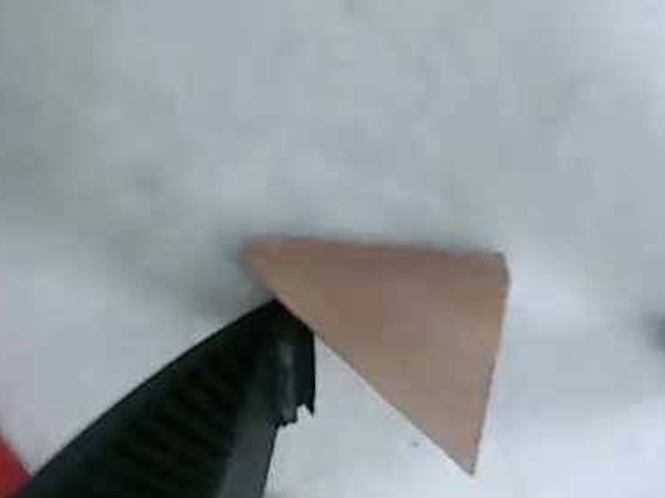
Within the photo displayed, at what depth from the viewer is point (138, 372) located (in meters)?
0.13

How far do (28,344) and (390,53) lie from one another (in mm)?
73

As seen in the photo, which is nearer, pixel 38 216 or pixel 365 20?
pixel 365 20

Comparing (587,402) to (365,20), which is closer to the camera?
(365,20)

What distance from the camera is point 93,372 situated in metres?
0.13

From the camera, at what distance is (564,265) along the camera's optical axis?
0.11m

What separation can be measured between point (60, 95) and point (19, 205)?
0.74 inches

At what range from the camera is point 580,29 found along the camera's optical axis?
94 millimetres

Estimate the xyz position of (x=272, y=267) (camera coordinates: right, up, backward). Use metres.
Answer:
(-0.008, -0.002, -0.112)

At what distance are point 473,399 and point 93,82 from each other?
0.216ft

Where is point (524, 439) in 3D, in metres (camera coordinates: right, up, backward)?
(0.029, -0.029, -0.125)

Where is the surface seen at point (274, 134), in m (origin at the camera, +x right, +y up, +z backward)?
(-0.007, 0.015, -0.106)

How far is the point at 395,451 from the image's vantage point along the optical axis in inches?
5.10

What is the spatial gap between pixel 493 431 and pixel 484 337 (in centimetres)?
2.2

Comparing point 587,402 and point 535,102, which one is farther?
point 587,402

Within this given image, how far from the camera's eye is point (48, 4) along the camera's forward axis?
102mm

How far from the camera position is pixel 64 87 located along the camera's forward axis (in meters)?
0.11

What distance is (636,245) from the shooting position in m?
0.11

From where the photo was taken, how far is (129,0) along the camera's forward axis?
0.328 ft

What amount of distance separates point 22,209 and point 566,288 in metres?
0.08
